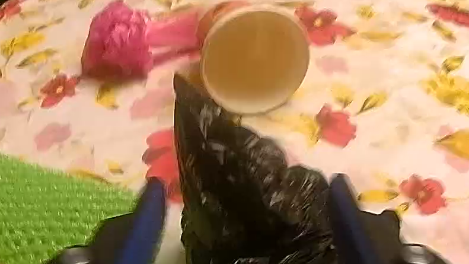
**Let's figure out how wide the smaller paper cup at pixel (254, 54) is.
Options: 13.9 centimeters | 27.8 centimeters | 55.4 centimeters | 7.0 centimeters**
7.0 centimeters

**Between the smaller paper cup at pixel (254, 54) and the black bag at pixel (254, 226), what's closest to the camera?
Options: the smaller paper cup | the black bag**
the black bag

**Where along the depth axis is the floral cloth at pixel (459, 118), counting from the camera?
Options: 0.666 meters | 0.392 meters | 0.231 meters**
0.231 meters

